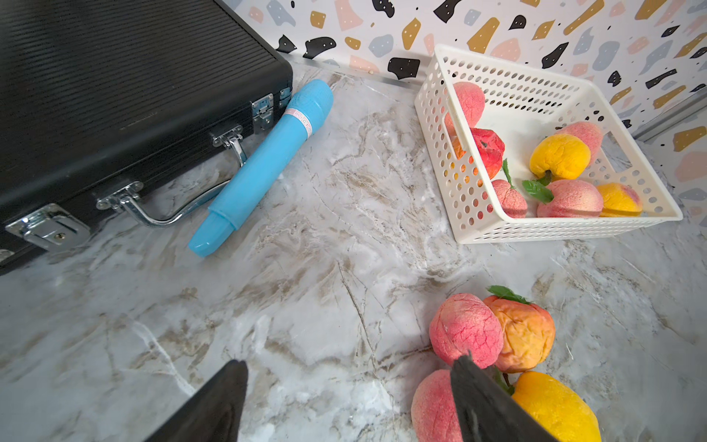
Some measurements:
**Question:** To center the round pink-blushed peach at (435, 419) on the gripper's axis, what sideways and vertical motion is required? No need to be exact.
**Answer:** You'd move 7 cm right and 12 cm down.

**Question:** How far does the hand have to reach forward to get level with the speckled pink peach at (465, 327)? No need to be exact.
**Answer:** The speckled pink peach at (465, 327): 9 cm.

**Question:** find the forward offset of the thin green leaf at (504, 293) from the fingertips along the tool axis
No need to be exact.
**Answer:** I'd say 14 cm.

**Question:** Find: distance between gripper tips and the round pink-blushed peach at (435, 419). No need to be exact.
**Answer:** The gap is 14 cm.

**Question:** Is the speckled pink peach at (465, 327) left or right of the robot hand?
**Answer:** Easy: right.

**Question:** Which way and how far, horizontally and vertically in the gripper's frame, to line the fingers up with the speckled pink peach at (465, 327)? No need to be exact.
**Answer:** The gripper should go 10 cm right and 8 cm down.

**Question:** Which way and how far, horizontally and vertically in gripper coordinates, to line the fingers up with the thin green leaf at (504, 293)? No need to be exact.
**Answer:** To center the thin green leaf at (504, 293) on the tool axis, the gripper moves 16 cm right and 9 cm down.

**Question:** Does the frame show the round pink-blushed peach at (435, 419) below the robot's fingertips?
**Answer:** Yes.

